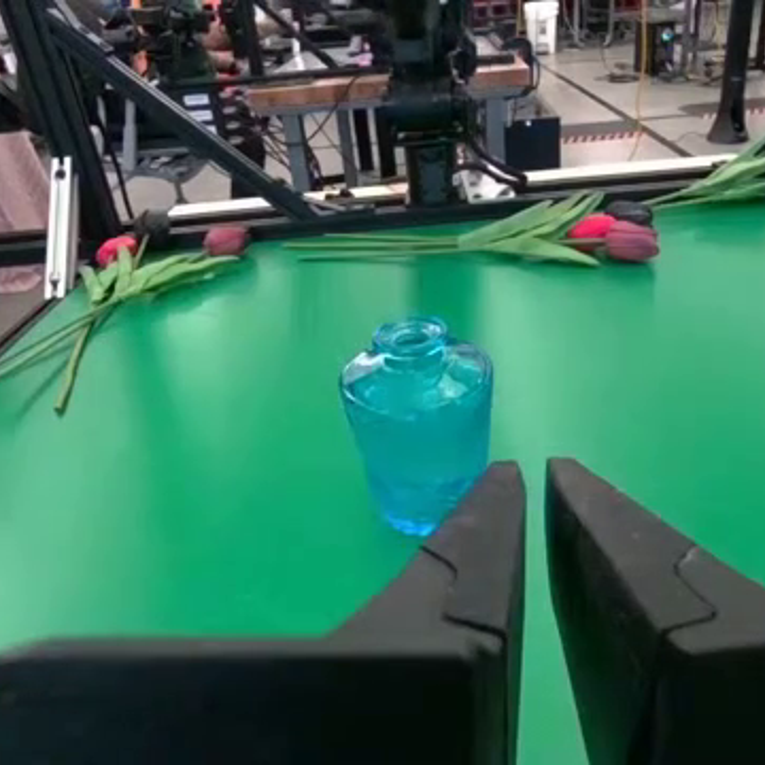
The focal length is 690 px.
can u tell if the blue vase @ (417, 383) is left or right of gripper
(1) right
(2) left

2

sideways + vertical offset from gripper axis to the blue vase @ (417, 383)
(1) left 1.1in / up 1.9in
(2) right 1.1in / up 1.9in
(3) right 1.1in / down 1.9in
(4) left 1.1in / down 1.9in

4

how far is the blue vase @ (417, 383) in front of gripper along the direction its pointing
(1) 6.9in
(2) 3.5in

1

